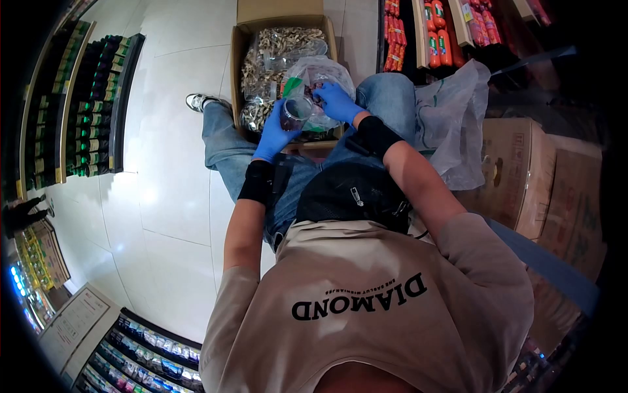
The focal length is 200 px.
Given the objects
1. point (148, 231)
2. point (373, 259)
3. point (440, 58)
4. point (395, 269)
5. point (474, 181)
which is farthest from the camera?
point (148, 231)

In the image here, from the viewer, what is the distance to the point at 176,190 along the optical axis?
104.6 cm

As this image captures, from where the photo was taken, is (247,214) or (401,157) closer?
(401,157)

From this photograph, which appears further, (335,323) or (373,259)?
(373,259)

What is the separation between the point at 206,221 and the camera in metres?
1.080

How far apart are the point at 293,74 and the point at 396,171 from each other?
1.283ft

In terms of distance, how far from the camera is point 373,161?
0.458m

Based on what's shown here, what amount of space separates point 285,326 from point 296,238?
0.620 feet

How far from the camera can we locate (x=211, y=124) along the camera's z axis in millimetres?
688

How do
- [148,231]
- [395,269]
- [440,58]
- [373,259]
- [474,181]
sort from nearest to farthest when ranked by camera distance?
1. [395,269]
2. [373,259]
3. [474,181]
4. [440,58]
5. [148,231]

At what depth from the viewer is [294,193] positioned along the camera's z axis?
48.8cm

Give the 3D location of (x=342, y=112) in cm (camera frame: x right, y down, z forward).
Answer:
(8.7, -21.1, 46.8)

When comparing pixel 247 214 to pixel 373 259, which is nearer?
pixel 373 259

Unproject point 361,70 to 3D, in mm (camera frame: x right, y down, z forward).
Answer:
(293, -687, 913)

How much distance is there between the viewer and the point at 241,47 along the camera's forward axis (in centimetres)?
61.0

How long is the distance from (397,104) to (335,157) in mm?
219

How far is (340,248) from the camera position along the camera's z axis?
339mm

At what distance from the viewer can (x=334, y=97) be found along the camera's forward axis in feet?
1.574

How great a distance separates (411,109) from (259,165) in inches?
16.85

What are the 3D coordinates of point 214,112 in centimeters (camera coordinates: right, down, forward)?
(-38.9, -35.0, 72.2)

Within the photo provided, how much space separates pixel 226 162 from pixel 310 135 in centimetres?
32.9

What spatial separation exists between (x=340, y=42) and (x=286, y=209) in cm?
98.2

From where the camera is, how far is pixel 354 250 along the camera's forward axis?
326mm
